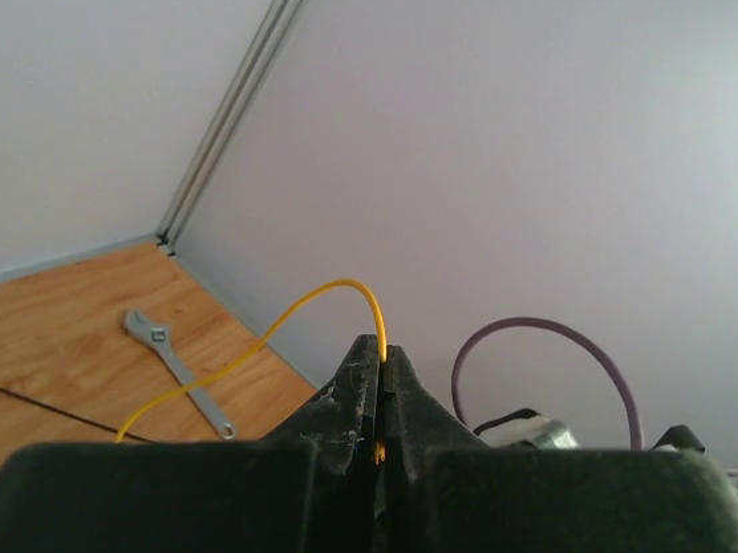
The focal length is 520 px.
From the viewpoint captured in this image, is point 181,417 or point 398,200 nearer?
point 181,417

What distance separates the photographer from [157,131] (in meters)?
0.80

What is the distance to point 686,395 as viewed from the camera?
75.8 cm

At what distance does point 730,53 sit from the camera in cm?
63.2

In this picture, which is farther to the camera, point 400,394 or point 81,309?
point 81,309

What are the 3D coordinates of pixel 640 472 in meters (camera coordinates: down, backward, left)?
(0.013, -0.033, -0.018)

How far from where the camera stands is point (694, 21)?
0.64m

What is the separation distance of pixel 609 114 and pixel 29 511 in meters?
0.79

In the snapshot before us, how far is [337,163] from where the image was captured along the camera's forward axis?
86.5 cm

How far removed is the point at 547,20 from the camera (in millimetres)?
696

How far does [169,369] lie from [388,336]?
1.191 ft

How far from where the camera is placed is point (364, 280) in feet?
2.96

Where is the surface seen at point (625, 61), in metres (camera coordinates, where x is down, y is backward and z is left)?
(-0.284, -0.675, -0.339)

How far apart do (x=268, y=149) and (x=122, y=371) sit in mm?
432

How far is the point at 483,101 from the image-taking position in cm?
75.4

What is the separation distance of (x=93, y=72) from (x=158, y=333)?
0.37m

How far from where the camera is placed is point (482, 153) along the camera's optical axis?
2.542 feet

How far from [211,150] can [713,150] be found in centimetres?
77.7

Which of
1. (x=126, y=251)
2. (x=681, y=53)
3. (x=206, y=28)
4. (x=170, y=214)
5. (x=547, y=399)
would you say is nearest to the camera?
(x=681, y=53)

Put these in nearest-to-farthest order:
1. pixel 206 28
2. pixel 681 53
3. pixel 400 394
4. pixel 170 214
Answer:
pixel 400 394, pixel 681 53, pixel 206 28, pixel 170 214

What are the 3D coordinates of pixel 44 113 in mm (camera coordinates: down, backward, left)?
(-191, -613, 380)

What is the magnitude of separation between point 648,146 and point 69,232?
846mm

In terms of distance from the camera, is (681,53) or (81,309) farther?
(81,309)
